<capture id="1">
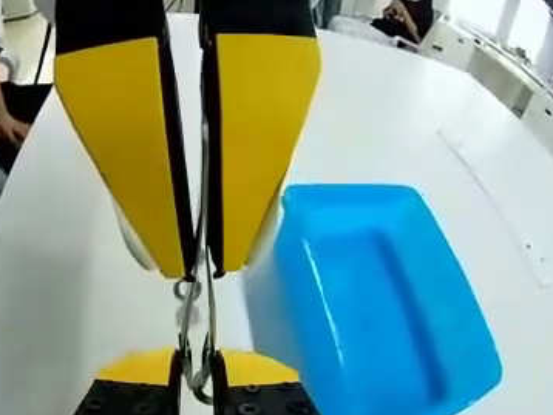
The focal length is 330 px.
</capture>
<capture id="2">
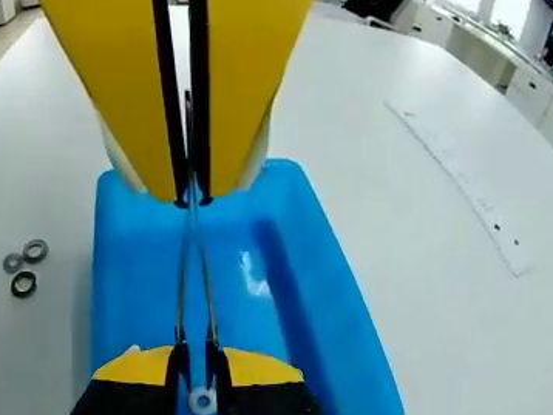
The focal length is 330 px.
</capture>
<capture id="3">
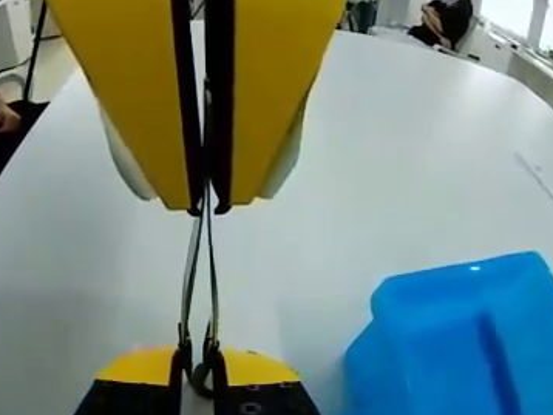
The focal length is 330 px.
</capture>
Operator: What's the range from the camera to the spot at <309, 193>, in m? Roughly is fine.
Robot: The camera sees the spot at <309, 193> at a depth of 0.22 metres.
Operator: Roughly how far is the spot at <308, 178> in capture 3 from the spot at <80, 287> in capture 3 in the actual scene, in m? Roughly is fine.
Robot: Going straight from the spot at <308, 178> in capture 3 to the spot at <80, 287> in capture 3 covers 0.17 metres.
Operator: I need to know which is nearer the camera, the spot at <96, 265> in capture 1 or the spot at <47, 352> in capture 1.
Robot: Of the spot at <96, 265> in capture 1 and the spot at <47, 352> in capture 1, the camera is closer to the spot at <47, 352> in capture 1.
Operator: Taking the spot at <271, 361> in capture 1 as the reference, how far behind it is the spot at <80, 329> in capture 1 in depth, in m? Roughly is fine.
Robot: The depth offset of the spot at <80, 329> in capture 1 relative to the spot at <271, 361> in capture 1 is 0.07 metres.
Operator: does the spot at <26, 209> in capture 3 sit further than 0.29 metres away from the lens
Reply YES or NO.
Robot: NO.
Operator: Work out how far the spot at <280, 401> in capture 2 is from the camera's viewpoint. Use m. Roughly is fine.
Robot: Seen from the camera, the spot at <280, 401> in capture 2 lies at a depth of 0.07 metres.
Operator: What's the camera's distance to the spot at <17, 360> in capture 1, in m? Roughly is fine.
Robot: Judging by eye, the spot at <17, 360> in capture 1 is 0.13 metres from the camera.
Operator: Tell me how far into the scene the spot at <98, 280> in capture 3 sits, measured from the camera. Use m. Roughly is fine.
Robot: The spot at <98, 280> in capture 3 is at a depth of 0.15 metres.
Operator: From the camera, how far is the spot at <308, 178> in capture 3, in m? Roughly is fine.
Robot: The image puts the spot at <308, 178> in capture 3 at a depth of 0.23 metres.
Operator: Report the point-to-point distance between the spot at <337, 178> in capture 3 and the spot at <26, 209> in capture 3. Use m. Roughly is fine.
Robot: The straight-line distance between the spot at <337, 178> in capture 3 and the spot at <26, 209> in capture 3 is 0.22 metres.
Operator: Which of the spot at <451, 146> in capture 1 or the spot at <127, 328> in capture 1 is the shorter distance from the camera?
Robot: The nearer to the camera, of the spot at <451, 146> in capture 1 and the spot at <127, 328> in capture 1, is the spot at <127, 328> in capture 1.
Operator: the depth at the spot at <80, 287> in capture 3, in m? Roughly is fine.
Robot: From the lens, the spot at <80, 287> in capture 3 is about 0.14 metres away.
